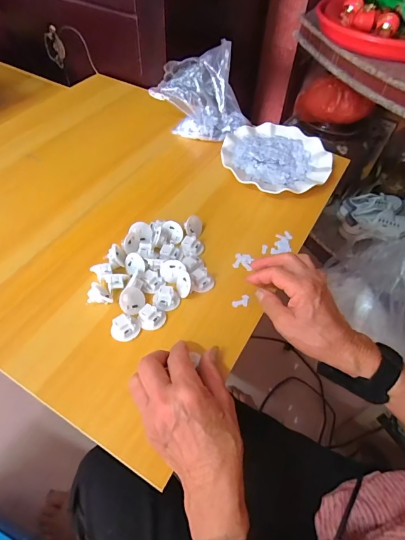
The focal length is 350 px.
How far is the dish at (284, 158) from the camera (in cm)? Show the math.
Edge pixels: (220, 151), (332, 167)
Real size ~ 19.6 cm
Size in pixels = sqrt((332 - 220)**2 + (167 - 151)**2) = 113 px
Distance = focal length * real size / size in pixels = 350 * 19.6 / 113 = 60.7 cm
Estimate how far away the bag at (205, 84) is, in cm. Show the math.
Edge pixels: (149, 90), (231, 57)
Real size ~ 16.1 cm
Size in pixels = sqrt((231 - 149)**2 + (90 - 57)**2) = 88 px
Distance = focal length * real size / size in pixels = 350 * 16.1 / 88 = 64.0 cm
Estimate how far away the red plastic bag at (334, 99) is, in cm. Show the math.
Edge pixels: (294, 105), (374, 105)
Real size ~ 23.1 cm
Size in pixels = 374 - 294 = 80 px
Distance = focal length * real size / size in pixels = 350 * 23.1 / 80 = 101.1 cm
